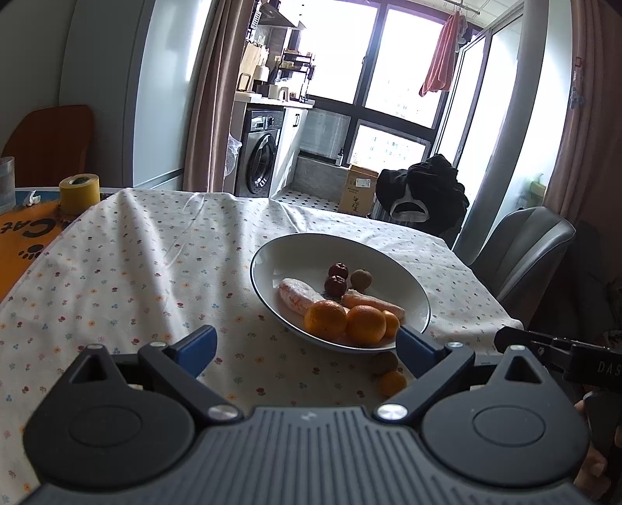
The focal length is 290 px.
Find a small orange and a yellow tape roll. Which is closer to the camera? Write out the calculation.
Small orange: at (325, 318), depth ≈ 25.0 cm
Yellow tape roll: at (78, 190), depth ≈ 35.6 cm
Depths: 25.0 < 35.6
Closer to the camera: small orange
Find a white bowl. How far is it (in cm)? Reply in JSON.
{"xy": [303, 256], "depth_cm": 36.9}
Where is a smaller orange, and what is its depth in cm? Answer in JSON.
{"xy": [392, 383], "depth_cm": 22.7}
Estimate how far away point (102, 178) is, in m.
0.828
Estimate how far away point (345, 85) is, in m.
2.466
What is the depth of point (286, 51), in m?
2.298
